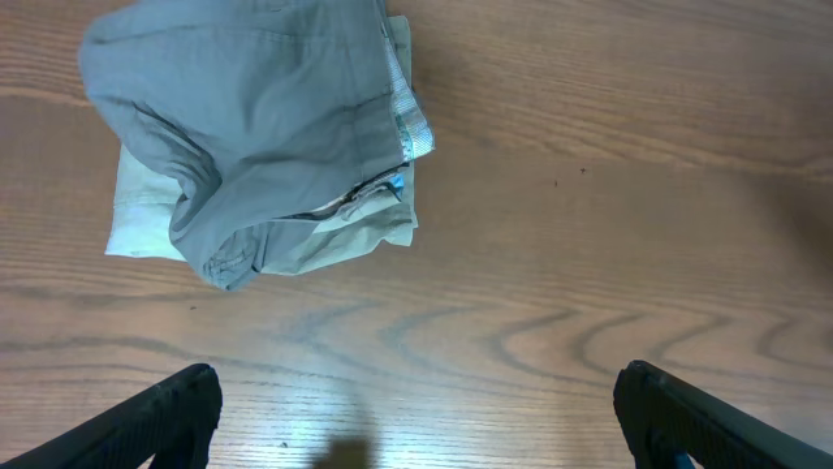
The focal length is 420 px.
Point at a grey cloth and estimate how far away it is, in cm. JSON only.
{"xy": [238, 85], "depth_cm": 38.6}
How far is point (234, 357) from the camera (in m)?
0.421
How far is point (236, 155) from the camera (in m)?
0.408
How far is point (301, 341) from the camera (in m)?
0.431
